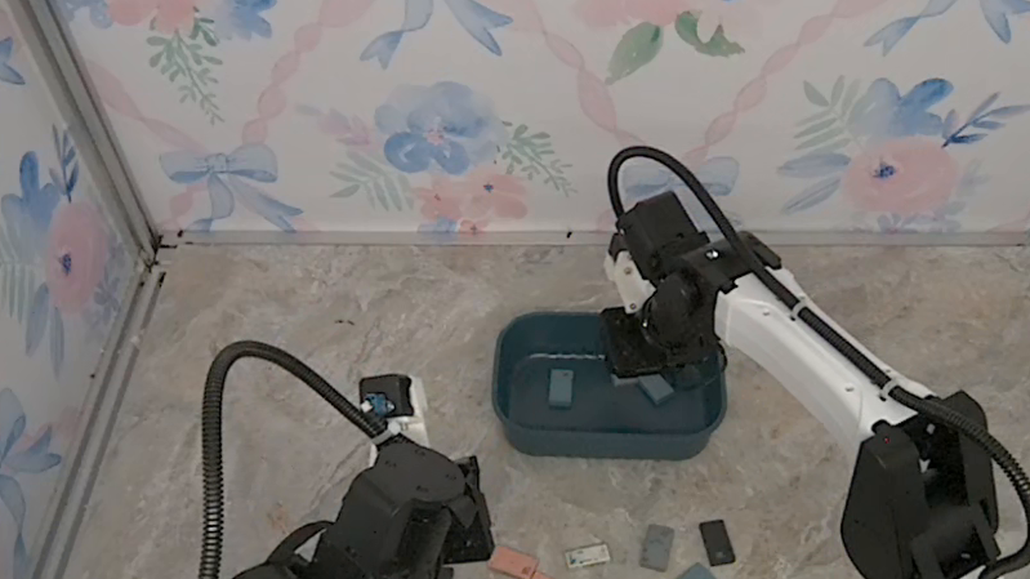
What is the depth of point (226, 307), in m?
1.155
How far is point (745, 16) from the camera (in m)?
1.027
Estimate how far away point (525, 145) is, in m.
1.162
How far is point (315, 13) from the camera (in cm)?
102.3
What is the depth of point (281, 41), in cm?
104.4
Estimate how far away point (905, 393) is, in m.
0.663
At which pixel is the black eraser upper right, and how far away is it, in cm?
(714, 537), 96.5 cm
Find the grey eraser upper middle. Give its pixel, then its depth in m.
(656, 555), 0.950 m
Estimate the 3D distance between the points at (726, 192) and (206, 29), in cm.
63.6
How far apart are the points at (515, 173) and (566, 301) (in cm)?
17.2
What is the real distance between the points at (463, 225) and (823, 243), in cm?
46.4
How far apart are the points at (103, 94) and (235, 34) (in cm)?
17.9
